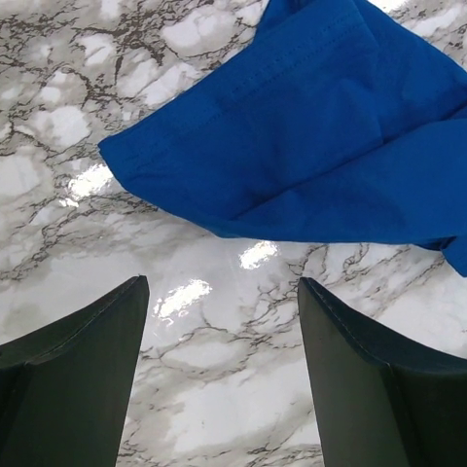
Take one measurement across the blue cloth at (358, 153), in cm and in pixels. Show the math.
True size ≈ 12.5 cm
Edges: (324, 241), (406, 30)
Size in the image = √((406 - 324)² + (241 - 30)²) = 226 px
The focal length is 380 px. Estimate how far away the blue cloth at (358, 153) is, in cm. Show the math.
Depth = focal length · true size / size in the image = 380 · 12.5 / 226 = 21.0 cm
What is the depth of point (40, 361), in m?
0.071
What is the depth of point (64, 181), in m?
0.222
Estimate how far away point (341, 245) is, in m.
0.246
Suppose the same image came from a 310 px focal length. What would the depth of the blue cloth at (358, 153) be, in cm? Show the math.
Depth = focal length · true size / size in the image = 310 · 12.5 / 226 = 17.1 cm
